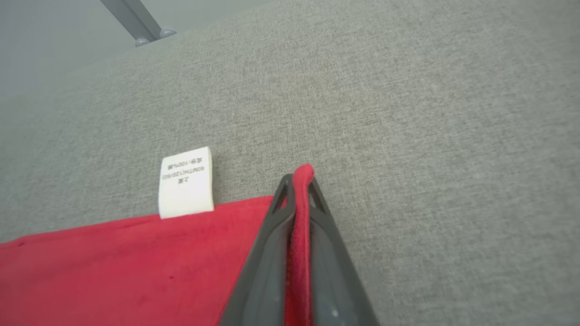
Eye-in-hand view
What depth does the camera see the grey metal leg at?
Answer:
471mm
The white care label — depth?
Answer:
108mm
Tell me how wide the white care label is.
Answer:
27mm
